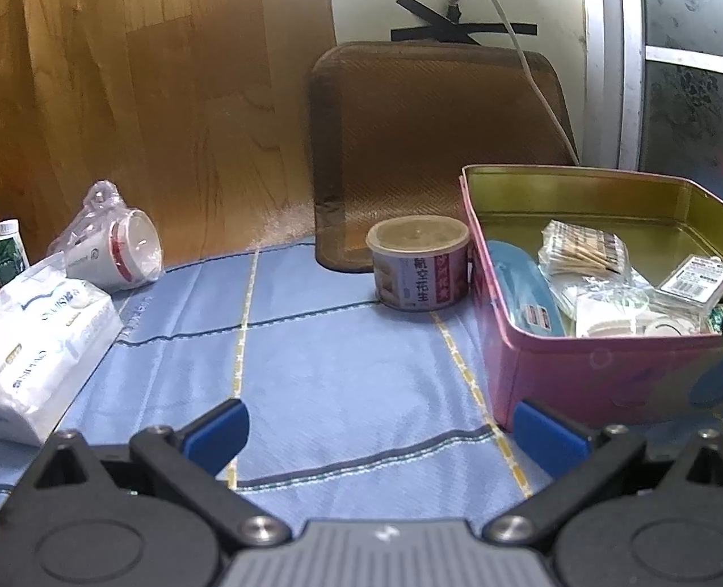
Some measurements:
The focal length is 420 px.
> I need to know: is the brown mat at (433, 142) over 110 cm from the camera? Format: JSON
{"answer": false}
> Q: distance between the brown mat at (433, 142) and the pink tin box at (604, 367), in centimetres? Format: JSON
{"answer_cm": 39.9}
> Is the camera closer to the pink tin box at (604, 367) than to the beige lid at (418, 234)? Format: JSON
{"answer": true}
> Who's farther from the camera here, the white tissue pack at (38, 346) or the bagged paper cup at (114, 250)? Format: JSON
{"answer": "bagged paper cup"}
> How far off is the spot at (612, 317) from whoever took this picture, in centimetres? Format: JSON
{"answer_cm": 26.2}
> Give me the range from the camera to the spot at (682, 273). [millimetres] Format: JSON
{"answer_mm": 289}
